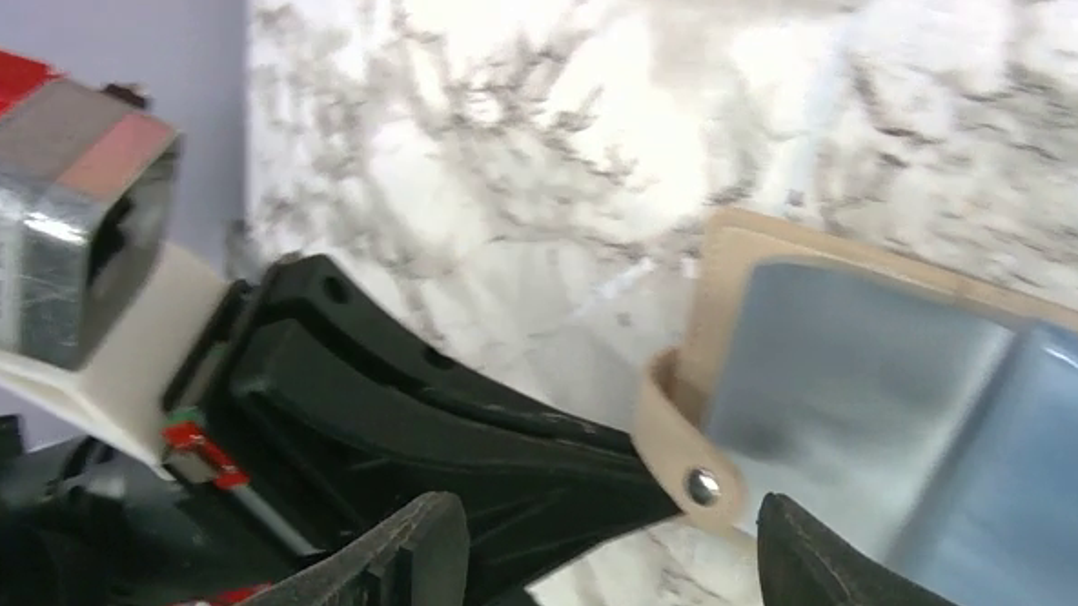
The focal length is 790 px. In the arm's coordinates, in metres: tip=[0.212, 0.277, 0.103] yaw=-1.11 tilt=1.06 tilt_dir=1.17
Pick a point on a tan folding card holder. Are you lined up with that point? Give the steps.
Tan folding card holder: pixel (752, 242)
Spot straight below the gripper: (847, 455)
Error right in the image: about -0.009 m
Error up in the image: about 0.051 m
Image right, in the arm's axes = (cos(yaw), sin(yaw)) = (cos(-1.11), sin(-1.11)) = (0.445, -0.896)
Image up, in the arm's axes = (-sin(yaw), cos(yaw)) = (0.896, 0.445)
Move = error right * image right + error up * image up = -0.009 * (0.445, -0.896) + 0.051 * (0.896, 0.445) = (0.042, 0.031) m
New position = tip + move = (0.212, 0.277) + (0.042, 0.031) = (0.254, 0.308) m
Length of the move = sqrt(0.042^2 + 0.031^2) = 0.052 m
Lined up (within 0.02 m)? 0.052 >= 0.02, so no
